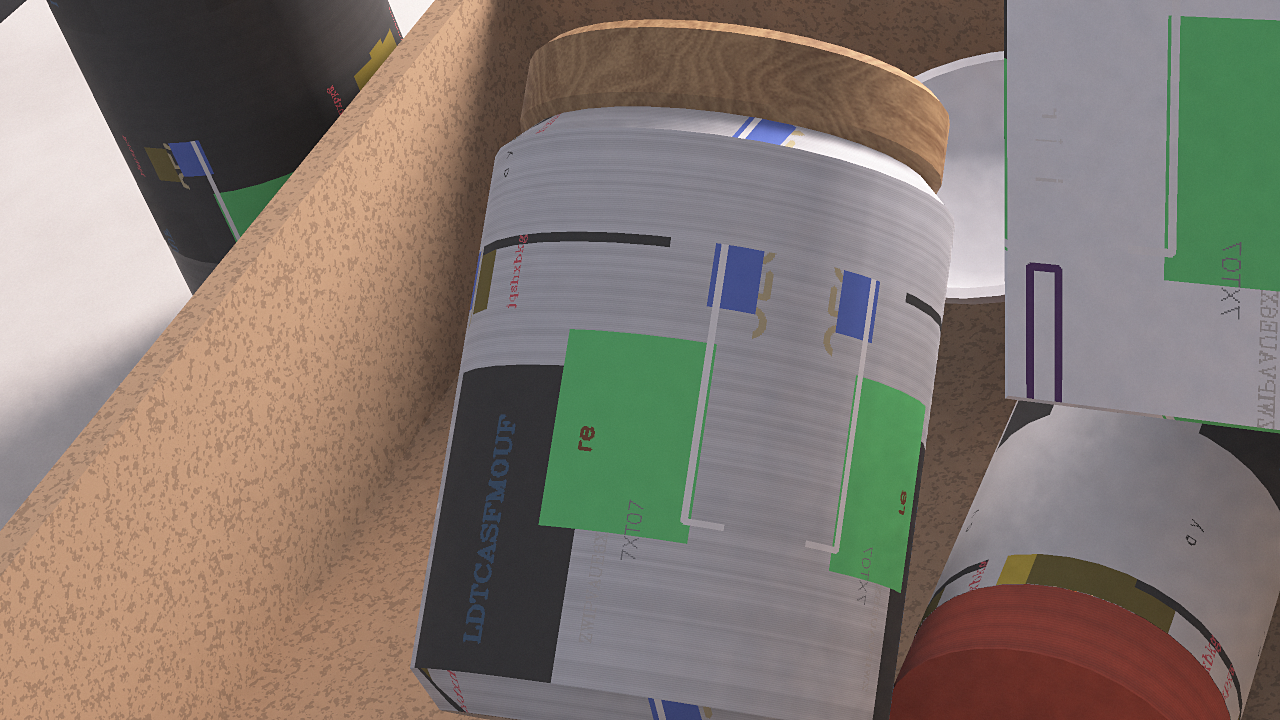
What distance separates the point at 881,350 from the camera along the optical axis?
0.396 metres

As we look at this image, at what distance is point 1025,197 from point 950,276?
0.148 metres

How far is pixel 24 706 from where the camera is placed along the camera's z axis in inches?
18.74

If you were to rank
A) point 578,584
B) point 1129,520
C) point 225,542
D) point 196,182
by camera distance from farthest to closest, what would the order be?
1. point 196,182
2. point 225,542
3. point 1129,520
4. point 578,584

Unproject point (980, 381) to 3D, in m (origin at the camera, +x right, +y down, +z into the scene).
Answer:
(0.076, 0.005, 0.546)

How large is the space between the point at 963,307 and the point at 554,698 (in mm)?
219

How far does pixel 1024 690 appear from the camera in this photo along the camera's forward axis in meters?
0.403

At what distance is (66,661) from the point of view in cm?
48.6

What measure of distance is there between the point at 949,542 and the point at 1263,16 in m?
0.187

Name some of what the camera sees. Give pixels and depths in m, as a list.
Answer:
- jar [692,385]: 0.383 m

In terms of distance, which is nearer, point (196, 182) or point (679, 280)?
point (679, 280)

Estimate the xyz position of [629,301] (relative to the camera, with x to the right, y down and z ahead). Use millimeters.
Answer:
(-2, -9, 387)

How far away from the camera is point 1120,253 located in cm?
36.3

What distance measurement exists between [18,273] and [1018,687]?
16.12 inches

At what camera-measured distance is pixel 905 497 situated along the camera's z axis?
0.404m

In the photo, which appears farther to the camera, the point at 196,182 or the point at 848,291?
the point at 196,182

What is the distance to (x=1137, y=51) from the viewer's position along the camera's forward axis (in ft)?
1.158

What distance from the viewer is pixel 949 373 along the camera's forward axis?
55.2 centimetres
